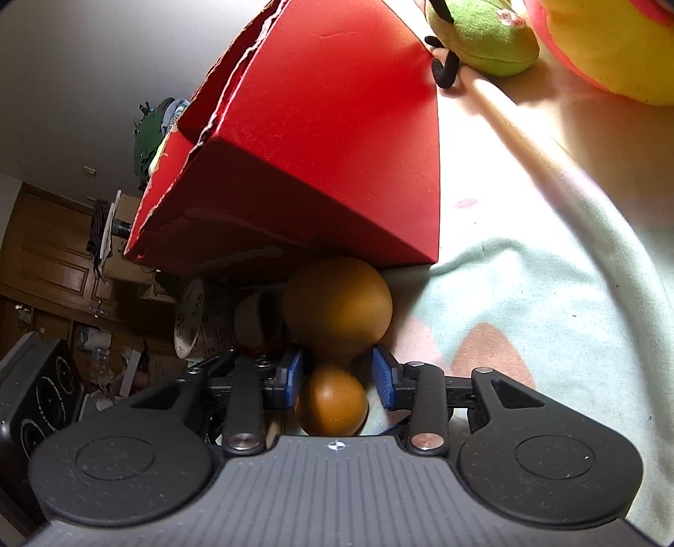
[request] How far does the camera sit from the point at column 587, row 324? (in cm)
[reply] 9.8 centimetres.
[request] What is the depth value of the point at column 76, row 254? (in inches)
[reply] 70.5 inches.
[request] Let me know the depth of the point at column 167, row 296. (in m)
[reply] 1.228 metres.
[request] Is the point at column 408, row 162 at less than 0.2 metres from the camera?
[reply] Yes.
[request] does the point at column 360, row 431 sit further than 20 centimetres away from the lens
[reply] No.
